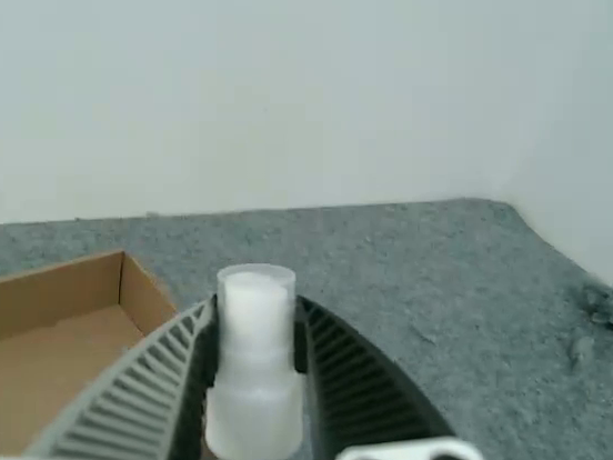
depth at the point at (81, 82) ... 47 centimeters.
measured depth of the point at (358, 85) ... 61 centimeters.
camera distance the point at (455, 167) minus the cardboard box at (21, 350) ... 42 centimeters.
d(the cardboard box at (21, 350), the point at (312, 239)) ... 36 centimeters.
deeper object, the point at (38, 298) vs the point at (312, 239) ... The point at (312, 239).
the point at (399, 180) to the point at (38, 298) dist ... 52 centimeters.
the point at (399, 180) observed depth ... 75 centimeters.
